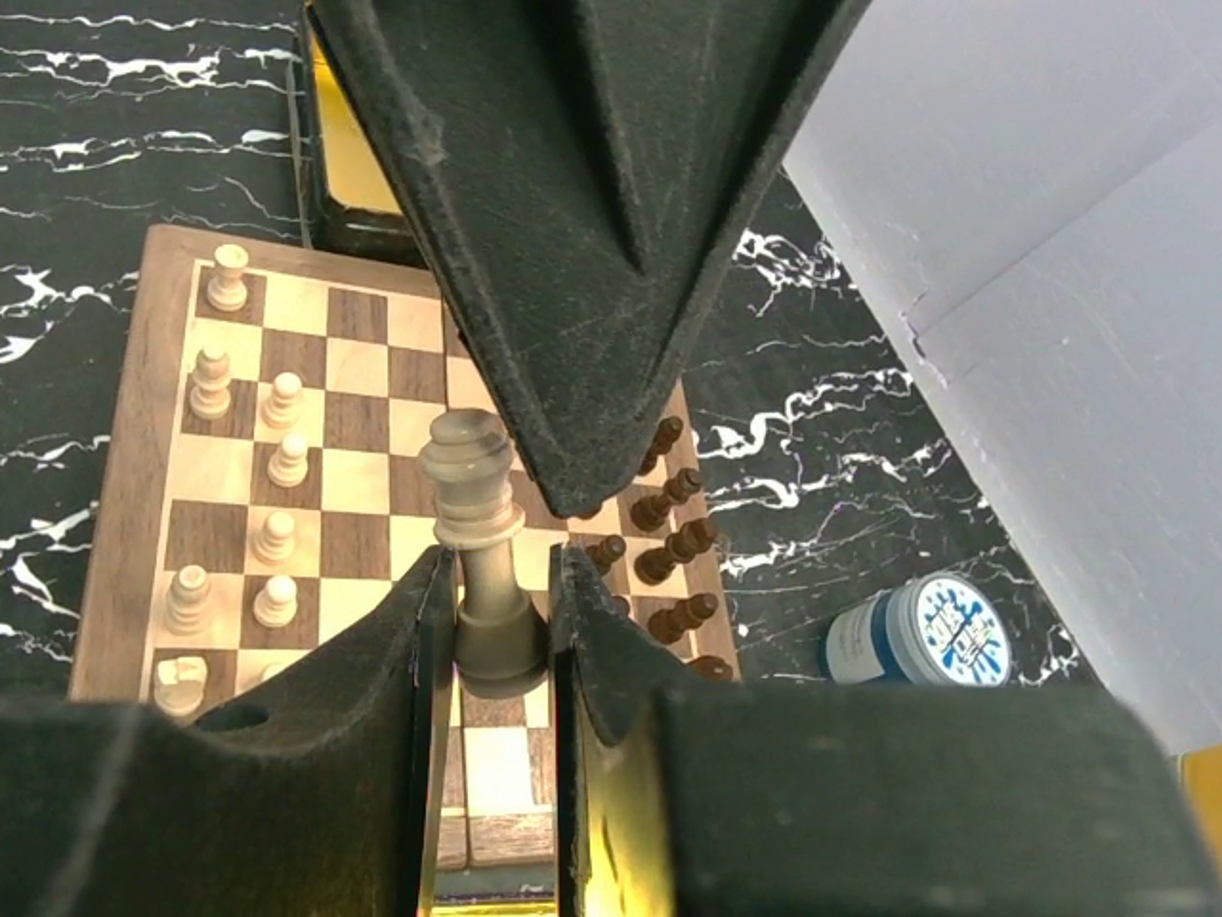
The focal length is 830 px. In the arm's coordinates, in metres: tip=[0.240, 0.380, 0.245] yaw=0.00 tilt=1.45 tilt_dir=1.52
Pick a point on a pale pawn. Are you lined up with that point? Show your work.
Pale pawn: at (226, 285)
Where the gripper would land if lowered straight down: (502, 565)
Error right in the picture ≈ -0.072 m
Error up in the picture ≈ 0.208 m
Picture right, in the arm's axes = (cos(yaw), sin(yaw)) = (cos(0.00), sin(0.00)) = (1.000, 0.000)
Picture up, in the arm's axes = (-sin(yaw), cos(yaw)) = (0.000, 1.000)
Move = error right * picture right + error up * picture up = -0.072 * (1.000, 0.000) + 0.208 * (0.000, 1.000) = (-0.072, 0.208) m
Goal = tip + move = (0.240, 0.380) + (-0.072, 0.208) = (0.168, 0.588) m
Distance to move = sqrt((-0.072)^2 + 0.208^2) = 0.220 m
Lined up (within 0.02 m)? 0.220 >= 0.02, so no
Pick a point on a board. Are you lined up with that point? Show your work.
Board: at (344, 323)
Where the gripper would land if lowered straight down: (502, 565)
Error right in the picture ≈ -0.017 m
Error up in the picture ≈ 0.213 m
Picture right, in the arm's axes = (cos(yaw), sin(yaw)) = (cos(0.00), sin(0.00)) = (1.000, 0.000)
Picture up, in the arm's axes = (-sin(yaw), cos(yaw)) = (0.000, 1.000)
Move = error right * picture right + error up * picture up = -0.017 * (1.000, 0.000) + 0.213 * (0.000, 1.000) = (-0.017, 0.213) m
Goal = tip + move = (0.240, 0.380) + (-0.017, 0.213) = (0.223, 0.593) m
Distance to move = sqrt((-0.017)^2 + 0.213^2) = 0.214 m
Lined up (within 0.02 m)? 0.214 >= 0.02, so no
